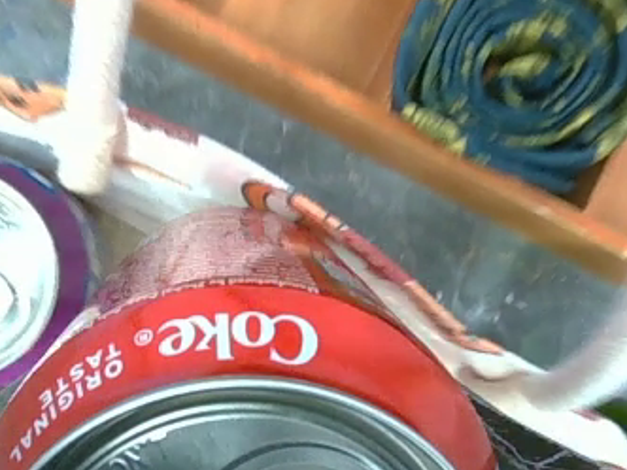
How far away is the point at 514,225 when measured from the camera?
0.310 metres

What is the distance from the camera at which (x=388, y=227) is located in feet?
1.027

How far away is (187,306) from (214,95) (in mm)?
228

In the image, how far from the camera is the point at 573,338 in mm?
327

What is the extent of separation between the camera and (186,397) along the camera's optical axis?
0.074 meters

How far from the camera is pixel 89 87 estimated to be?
142 millimetres

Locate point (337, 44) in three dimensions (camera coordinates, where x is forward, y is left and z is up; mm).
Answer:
(307, -9, 76)

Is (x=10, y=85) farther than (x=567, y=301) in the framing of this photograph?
No

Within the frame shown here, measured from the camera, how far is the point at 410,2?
1.029 feet

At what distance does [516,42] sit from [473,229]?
3.01 inches

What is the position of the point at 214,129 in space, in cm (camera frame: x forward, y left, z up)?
(30.1, 4.1, 4.2)

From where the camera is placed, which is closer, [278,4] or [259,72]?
[259,72]

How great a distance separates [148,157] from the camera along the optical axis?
0.169 meters

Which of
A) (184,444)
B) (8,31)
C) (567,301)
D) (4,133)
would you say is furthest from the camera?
(567,301)

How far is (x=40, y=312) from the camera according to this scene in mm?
178

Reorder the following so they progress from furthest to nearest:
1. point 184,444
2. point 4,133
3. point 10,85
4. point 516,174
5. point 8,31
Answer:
point 8,31, point 516,174, point 4,133, point 10,85, point 184,444

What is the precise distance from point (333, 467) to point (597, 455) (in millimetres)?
110

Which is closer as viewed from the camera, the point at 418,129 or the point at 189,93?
the point at 418,129

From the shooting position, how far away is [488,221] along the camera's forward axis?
32.1 centimetres

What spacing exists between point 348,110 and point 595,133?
86 mm

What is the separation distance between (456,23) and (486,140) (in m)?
0.043

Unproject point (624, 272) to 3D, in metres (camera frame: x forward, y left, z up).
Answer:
(0.302, -0.122, -0.016)

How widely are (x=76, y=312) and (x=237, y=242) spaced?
0.270 feet
